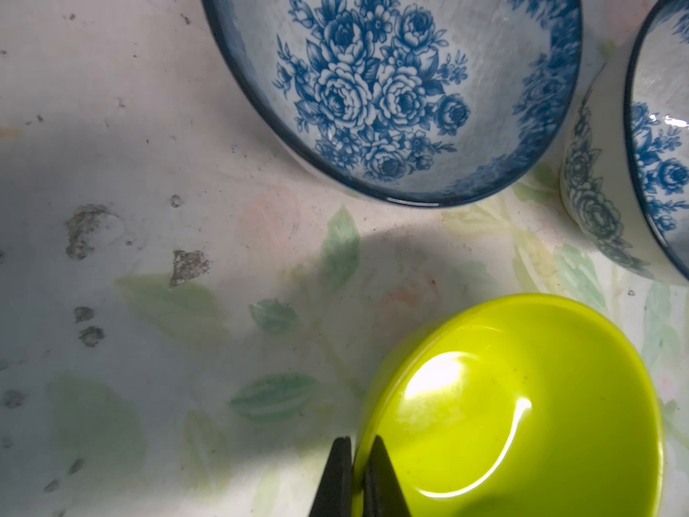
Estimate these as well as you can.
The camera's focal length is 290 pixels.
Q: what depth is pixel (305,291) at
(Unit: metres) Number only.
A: 0.127
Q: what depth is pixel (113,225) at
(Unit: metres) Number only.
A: 0.116
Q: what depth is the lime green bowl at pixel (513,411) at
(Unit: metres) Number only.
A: 0.127
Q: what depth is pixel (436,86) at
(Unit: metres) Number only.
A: 0.126
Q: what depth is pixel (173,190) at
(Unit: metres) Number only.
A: 0.120
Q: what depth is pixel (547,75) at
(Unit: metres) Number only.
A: 0.100
